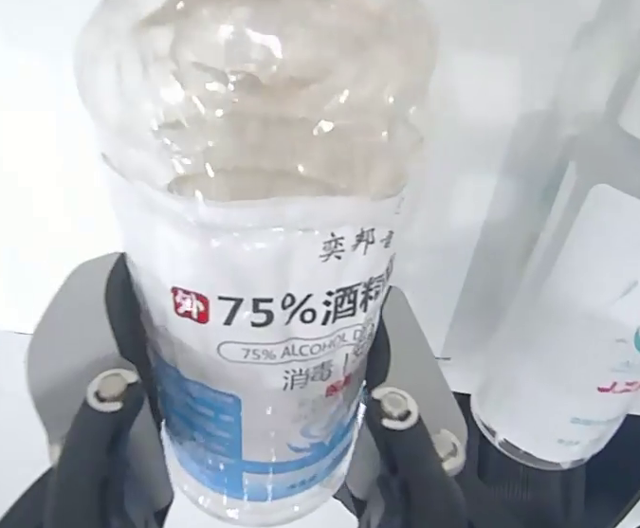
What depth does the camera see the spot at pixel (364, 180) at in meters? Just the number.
0.076

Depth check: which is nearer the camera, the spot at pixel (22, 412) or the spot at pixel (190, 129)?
spot at pixel (190, 129)

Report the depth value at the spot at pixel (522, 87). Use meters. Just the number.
0.116

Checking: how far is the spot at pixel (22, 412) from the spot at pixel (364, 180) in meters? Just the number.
1.704

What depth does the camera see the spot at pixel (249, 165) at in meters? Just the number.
0.070

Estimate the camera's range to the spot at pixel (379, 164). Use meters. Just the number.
0.077

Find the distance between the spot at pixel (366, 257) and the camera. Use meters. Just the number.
0.084

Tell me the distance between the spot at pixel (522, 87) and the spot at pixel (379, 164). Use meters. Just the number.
0.060

